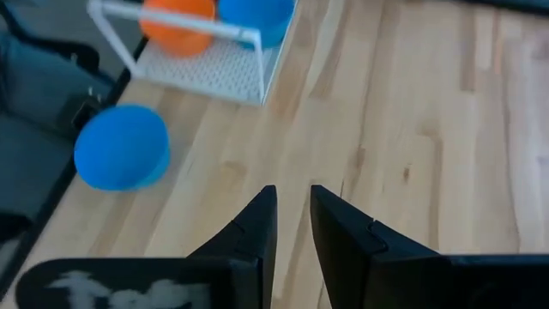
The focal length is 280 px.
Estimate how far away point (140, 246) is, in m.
0.35
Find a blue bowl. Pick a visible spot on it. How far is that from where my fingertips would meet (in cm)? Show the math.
Where the fingertips would meet: at (299, 201), depth ≈ 10.9 cm
Blue bowl: at (123, 142), depth ≈ 40.3 cm
Ahead = object depth - fingertip depth = 40.3 - 10.9 = 29.4 cm
Right of the fingertips ≈ -22.7 cm
Down from the fingertips ≈ -3.5 cm
Distance = √(ahead² + right² + down²) = √(29.4² + (-22.7)² + (-3.5)²) = 37.3 cm
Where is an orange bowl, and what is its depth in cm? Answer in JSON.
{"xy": [182, 42], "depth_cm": 42.2}
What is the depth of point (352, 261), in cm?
7.0
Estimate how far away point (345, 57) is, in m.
0.47
